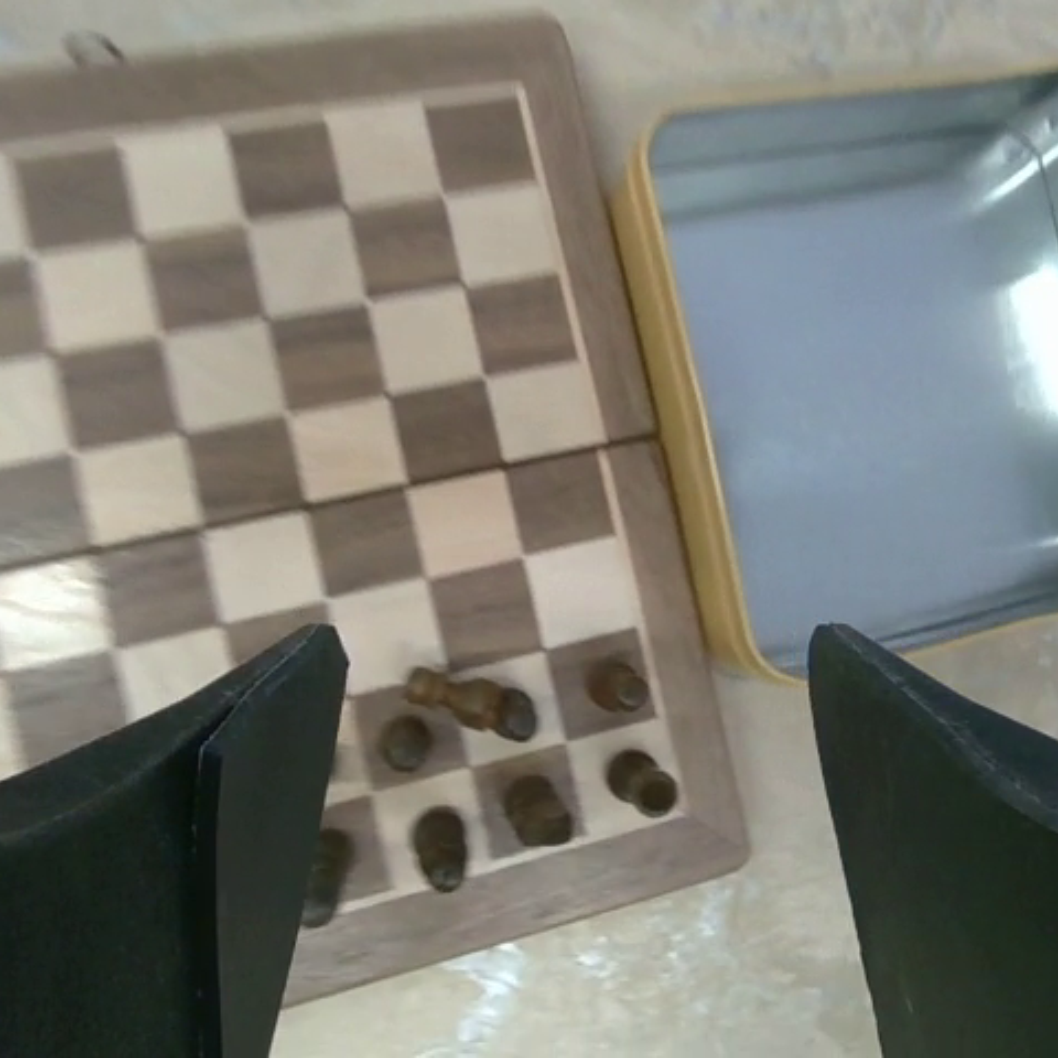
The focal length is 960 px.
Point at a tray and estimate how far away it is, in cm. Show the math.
Location: (900, 263)
Edges: (861, 86), (980, 628)
Apparent span = sqrt((980 - 861)^2 + (628 - 86)^2) = 555 px
Physical span: about 19.4 cm
Distance = focal length * physical span / apparent span = 960 * 19.4 / 555 = 33.6 cm
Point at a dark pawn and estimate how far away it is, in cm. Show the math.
Location: (439, 838)
Edges: (439, 807), (439, 891)
Apparent span = 891 - 807 = 84 px
Physical span: about 2.4 cm
Distance = focal length * physical span / apparent span = 960 * 2.4 / 84 = 27.4 cm
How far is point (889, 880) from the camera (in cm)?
11.0
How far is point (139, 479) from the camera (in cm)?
27.9
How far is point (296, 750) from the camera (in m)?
0.124
